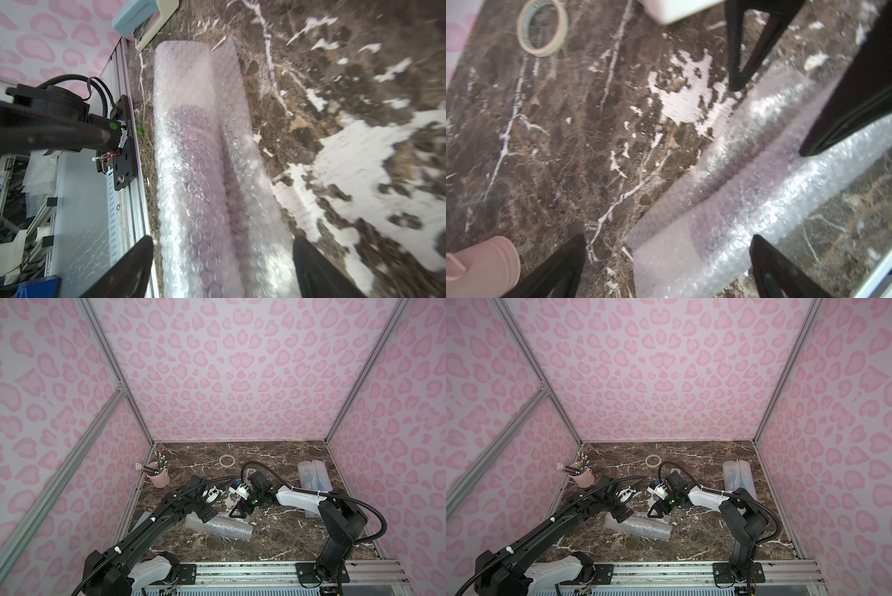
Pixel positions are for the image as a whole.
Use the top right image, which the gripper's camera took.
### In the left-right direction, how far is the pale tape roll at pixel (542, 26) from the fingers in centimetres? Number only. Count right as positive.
-21.1

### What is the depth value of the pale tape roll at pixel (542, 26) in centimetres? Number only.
28.4

